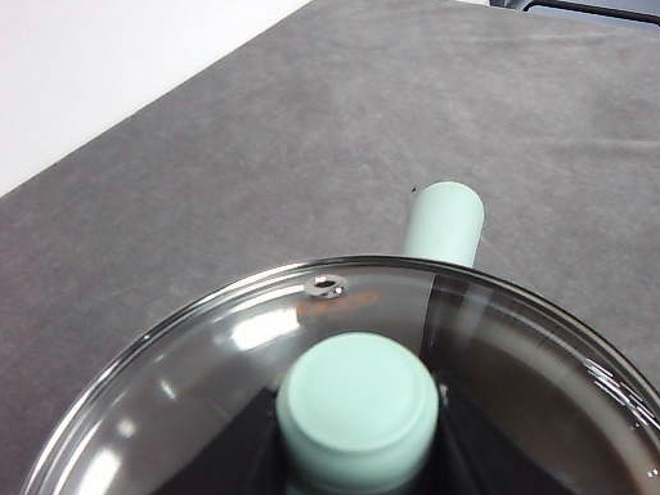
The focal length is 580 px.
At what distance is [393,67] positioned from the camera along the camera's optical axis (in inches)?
24.07

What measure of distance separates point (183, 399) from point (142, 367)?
1.5 centimetres

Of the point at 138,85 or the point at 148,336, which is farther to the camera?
the point at 138,85

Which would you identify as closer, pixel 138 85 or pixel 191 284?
pixel 191 284

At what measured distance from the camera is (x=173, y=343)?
17.5cm

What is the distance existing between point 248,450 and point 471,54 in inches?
23.75

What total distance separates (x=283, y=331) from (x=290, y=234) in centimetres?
24.4

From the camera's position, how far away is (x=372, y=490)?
0.327 feet

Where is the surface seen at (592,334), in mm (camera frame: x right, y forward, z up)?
(75, 163, -25)

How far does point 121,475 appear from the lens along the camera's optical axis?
156 mm

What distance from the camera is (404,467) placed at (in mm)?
100

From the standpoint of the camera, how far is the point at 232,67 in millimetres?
633

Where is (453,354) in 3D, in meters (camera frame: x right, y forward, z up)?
(0.038, 0.177, -0.033)

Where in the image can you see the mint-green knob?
(359, 390)

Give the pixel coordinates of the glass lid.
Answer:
[194,396]

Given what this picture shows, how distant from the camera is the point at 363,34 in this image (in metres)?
0.677

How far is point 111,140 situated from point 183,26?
146 mm

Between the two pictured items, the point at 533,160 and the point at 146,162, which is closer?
the point at 533,160

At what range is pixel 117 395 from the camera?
0.164m
